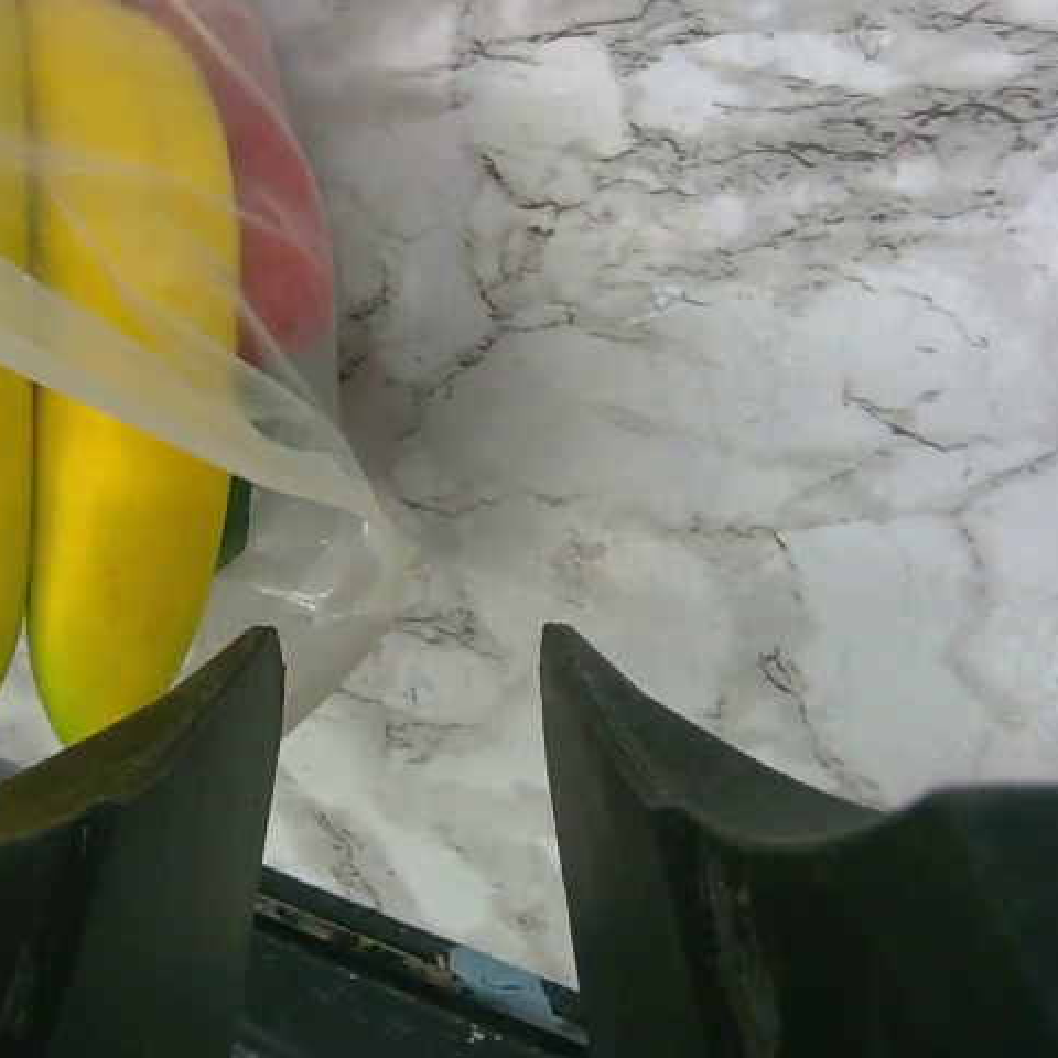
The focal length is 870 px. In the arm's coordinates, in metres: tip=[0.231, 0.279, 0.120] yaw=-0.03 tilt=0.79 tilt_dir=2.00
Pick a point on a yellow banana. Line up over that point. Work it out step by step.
Yellow banana: pixel (137, 221)
Where the gripper would land: (576, 540)
Error right in the picture ≈ -0.046 m
Error up in the picture ≈ 0.073 m
Picture right, in the arm's axes = (cos(yaw), sin(yaw)) = (cos(-0.03), sin(-0.03)) = (1.000, -0.030)
Picture up, in the arm's axes = (-sin(yaw), cos(yaw)) = (0.030, 1.000)
Move = error right · picture right + error up · picture up = -0.046 · (1.000, -0.030) + 0.073 · (0.030, 1.000) = (-0.044, 0.074) m
New position = tip + move = (0.231, 0.279) + (-0.044, 0.074) = (0.187, 0.353) m
Distance to move = √((-0.044)² + 0.074²) = 0.086 m
Already lined up (within 0.02 m)? 0.086 ≥ 0.02, so no
